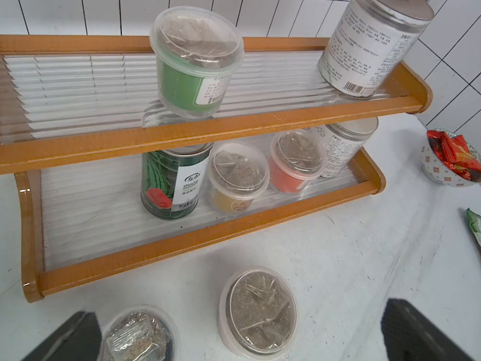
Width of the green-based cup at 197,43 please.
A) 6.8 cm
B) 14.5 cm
A
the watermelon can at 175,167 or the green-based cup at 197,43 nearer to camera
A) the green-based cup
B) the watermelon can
A
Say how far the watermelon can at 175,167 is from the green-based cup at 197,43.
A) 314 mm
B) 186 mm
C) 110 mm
C
